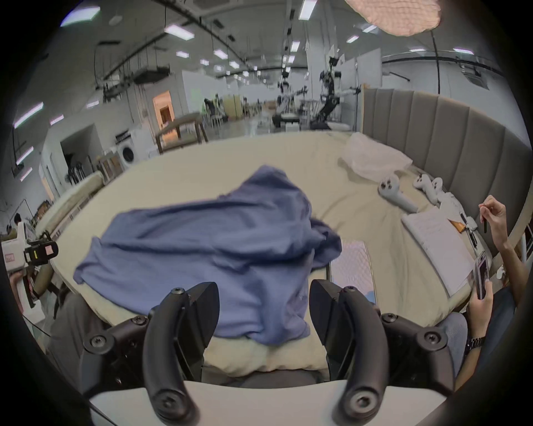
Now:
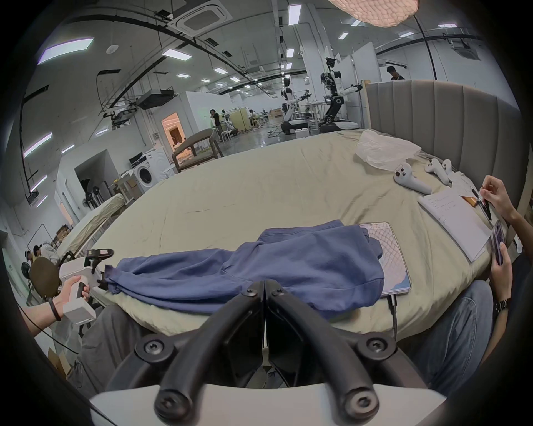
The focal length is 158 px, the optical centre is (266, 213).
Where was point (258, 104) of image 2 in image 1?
[253, 93]
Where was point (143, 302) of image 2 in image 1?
[102, 296]
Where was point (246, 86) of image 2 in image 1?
[245, 73]
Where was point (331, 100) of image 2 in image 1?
[327, 99]
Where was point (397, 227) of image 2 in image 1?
[374, 247]
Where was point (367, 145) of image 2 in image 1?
[355, 150]
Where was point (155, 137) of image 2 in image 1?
[144, 115]
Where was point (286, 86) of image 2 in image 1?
[284, 78]
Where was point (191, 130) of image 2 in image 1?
[181, 111]
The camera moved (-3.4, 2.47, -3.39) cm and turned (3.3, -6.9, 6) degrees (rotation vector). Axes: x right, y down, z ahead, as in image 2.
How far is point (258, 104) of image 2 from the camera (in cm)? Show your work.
In image 1: (253, 93)
Lens distortion: too large to triangulate
Depth ~ 636.5 cm
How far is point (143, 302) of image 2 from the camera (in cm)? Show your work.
In image 1: (102, 296)
Lens distortion: too large to triangulate
Depth ~ 24.2 cm
